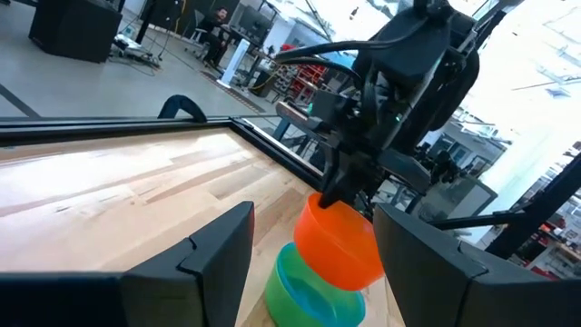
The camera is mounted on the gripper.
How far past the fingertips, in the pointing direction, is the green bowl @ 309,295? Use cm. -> 15.8
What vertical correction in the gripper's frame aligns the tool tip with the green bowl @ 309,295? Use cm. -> down by 18.9
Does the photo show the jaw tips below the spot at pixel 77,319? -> no
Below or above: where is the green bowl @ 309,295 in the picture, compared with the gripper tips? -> below
